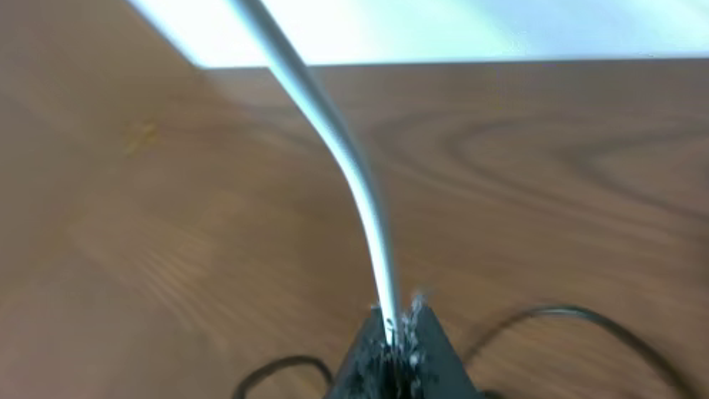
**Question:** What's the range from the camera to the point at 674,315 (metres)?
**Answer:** About 0.242m

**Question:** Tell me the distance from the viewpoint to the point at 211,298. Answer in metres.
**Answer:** About 0.462m

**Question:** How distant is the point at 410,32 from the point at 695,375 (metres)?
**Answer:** About 0.385m

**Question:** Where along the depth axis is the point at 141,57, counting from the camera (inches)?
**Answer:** About 31.6in

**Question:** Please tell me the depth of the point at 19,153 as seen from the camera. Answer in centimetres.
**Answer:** About 72.0cm

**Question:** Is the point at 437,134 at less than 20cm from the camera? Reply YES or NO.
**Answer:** NO

